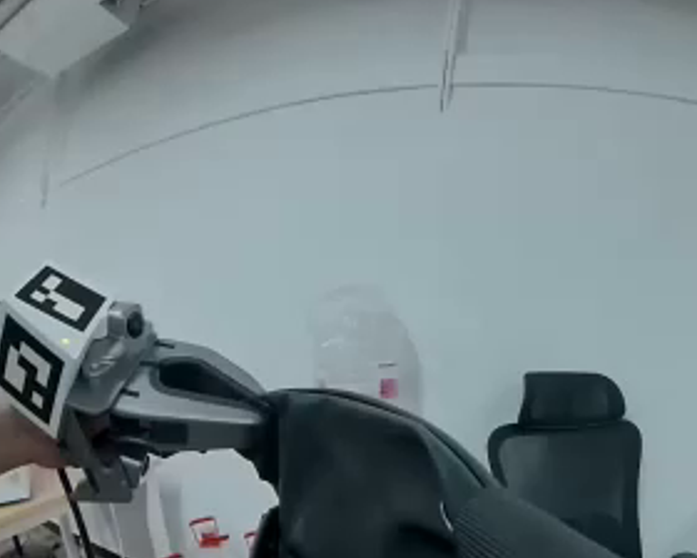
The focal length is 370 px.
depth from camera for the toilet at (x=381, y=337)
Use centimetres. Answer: The camera can't see the toilet from here.
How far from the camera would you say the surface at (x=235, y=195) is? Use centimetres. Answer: 177.2 cm
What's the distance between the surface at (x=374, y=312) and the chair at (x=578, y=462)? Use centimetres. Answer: 77.3 cm
